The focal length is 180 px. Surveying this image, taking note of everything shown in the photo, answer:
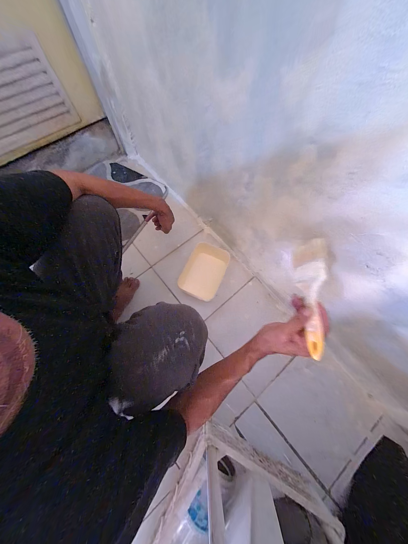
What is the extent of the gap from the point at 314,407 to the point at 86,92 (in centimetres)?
133.0

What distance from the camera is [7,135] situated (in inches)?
24.66

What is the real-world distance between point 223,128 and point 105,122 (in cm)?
64.2

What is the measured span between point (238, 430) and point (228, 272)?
500mm

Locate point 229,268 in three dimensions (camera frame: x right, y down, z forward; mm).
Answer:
(99, -16, 717)

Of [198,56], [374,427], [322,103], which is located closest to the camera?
[322,103]

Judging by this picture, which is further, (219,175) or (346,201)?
(219,175)

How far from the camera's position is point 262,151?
1.213 feet

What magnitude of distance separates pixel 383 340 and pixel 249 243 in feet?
1.366

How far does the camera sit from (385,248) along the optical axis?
0.975 feet

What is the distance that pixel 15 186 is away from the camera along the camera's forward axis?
0.939 ft

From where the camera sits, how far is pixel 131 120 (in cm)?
72.8

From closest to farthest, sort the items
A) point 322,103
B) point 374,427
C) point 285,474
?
point 322,103
point 285,474
point 374,427

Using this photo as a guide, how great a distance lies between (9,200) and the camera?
28.8cm

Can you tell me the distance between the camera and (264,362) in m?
0.607

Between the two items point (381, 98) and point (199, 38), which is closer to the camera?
point (381, 98)

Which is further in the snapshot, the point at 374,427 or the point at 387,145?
the point at 374,427

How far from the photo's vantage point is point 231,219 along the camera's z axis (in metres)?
0.624

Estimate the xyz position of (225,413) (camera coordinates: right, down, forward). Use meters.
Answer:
(0.066, 0.424, 0.545)

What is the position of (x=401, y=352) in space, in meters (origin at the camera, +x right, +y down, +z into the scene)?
(0.436, 0.177, 0.400)

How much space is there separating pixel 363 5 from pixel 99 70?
805 mm

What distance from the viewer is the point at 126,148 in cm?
84.8

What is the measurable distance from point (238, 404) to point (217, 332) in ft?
0.712
